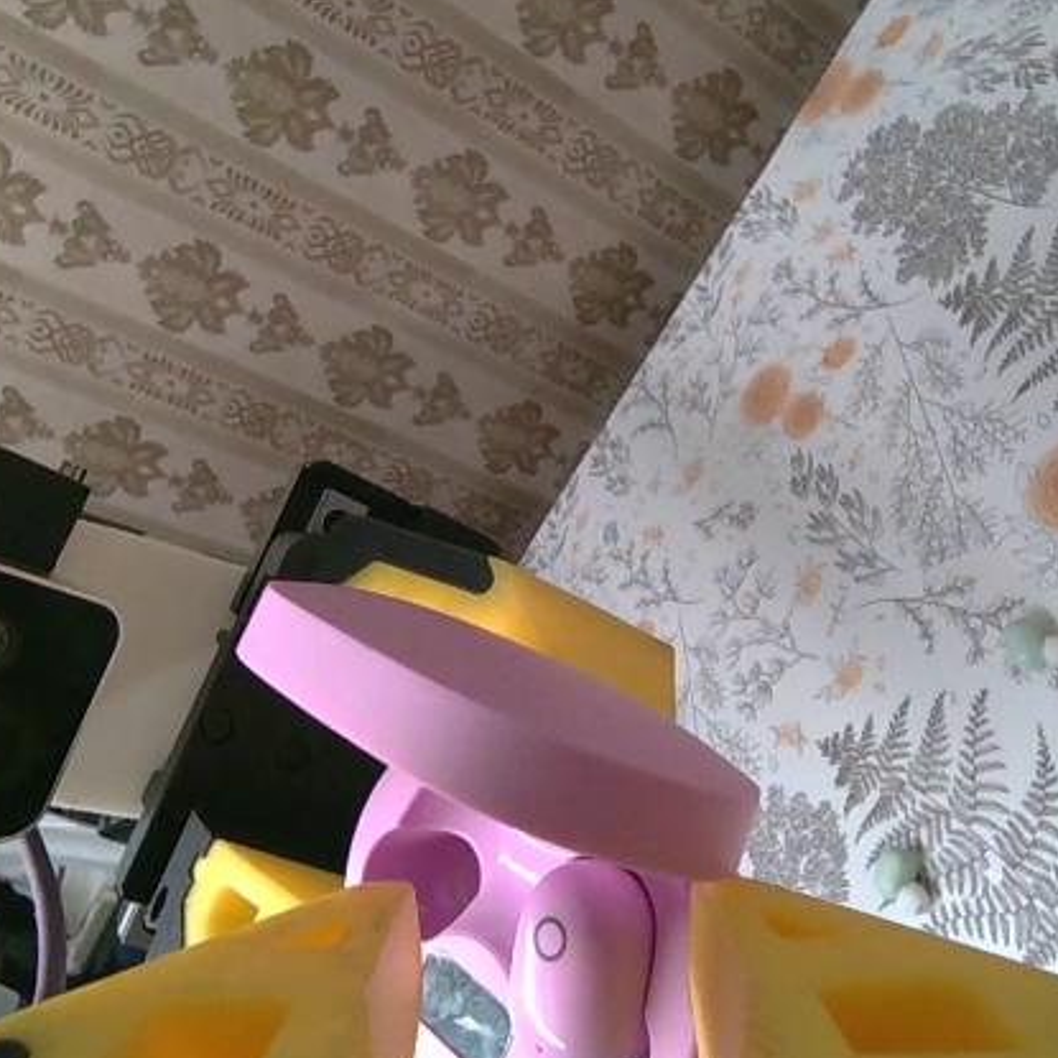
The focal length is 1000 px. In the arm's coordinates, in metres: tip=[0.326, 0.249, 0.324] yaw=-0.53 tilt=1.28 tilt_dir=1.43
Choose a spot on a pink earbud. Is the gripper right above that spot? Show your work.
Pink earbud: at (582, 947)
Spot straight below the gripper: (612, 936)
Offset right in the image: about -0.004 m
Offset up in the image: about 0.000 m
Image right, in the arm's axes = (cos(yaw), sin(yaw)) = (cos(-0.53), sin(-0.53)) = (0.863, -0.506)
Image up, in the arm's axes = (-sin(yaw), cos(yaw)) = (0.506, 0.863)
Move = offset right * image right + offset up * image up = -0.004 * (0.863, -0.506) + 0.000 * (0.506, 0.863) = (-0.003, 0.002) m
Goal = tip + move = (0.326, 0.249) + (-0.003, 0.002) = (0.323, 0.251) m
Distance to move = sqrt((-0.003)^2 + 0.002^2) = 0.004 m
Lined up (within 0.02 m)? 0.004 < 0.02, so yes
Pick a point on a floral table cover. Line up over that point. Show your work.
Floral table cover: at (1008, 347)
Spot straight below the gripper: (612, 936)
Offset right in the image: about -0.038 m, after correcting for the viewing angle (in raw pixels, the point is right of the landing spot)
Offset up in the image: about 0.321 m
Image right, in the arm's axes = (cos(yaw), sin(yaw)) = (cos(-0.53), sin(-0.53)) = (0.863, -0.506)
Image up, in the arm's axes = (-sin(yaw), cos(yaw)) = (0.506, 0.863)
Move = offset right * image right + offset up * image up = -0.038 * (0.863, -0.506) + 0.321 * (0.506, 0.863) = (0.130, 0.296) m
Goal = tip + move = (0.326, 0.249) + (0.130, 0.296) = (0.456, 0.545) m
Distance to move = sqrt(0.130^2 + 0.296^2) = 0.323 m
Already lined up (within 0.02 m)? 0.323 >= 0.02, so no
